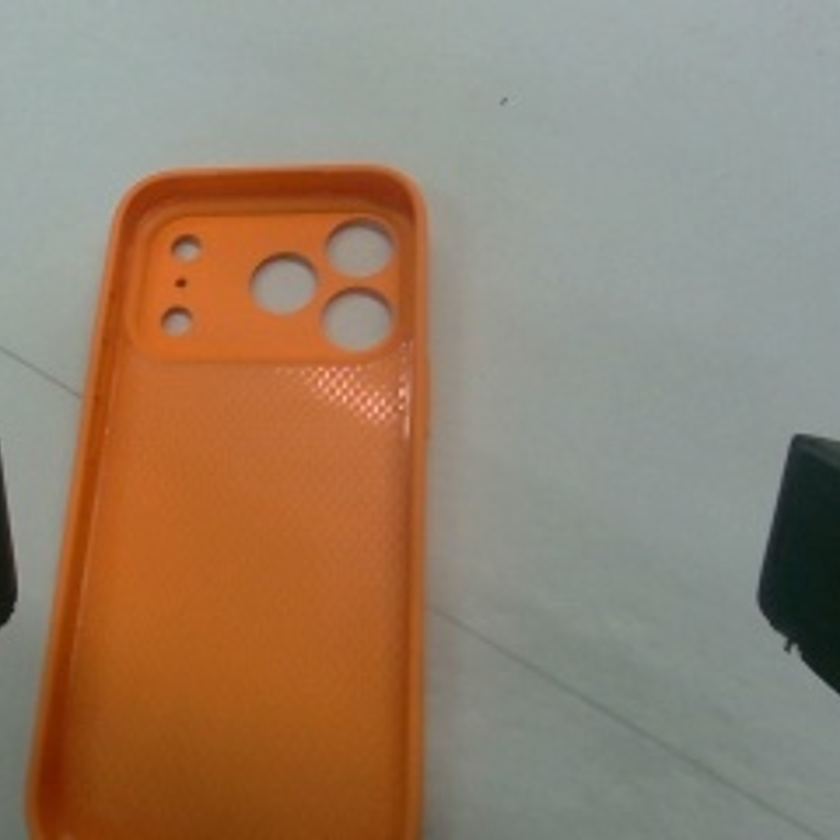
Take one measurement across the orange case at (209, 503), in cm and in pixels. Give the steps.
True size ≈ 7.7 cm
Edge pixels: (71, 502), (421, 506)
Size in the image = √((421 − 71)² + (506 − 502)²) = 350 px
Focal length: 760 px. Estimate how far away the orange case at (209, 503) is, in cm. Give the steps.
Distance from the camera = focal length × true size ÷ size in the image = 760 × 7.7 ÷ 350 = 16.7 cm
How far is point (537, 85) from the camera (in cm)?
20.1
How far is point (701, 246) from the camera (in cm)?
18.0
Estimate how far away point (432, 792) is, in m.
0.146
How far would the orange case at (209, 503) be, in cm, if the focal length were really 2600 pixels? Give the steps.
Distance from the camera = focal length × true size ÷ size in the image = 2600 × 7.7 ÷ 350 = 57.2 cm
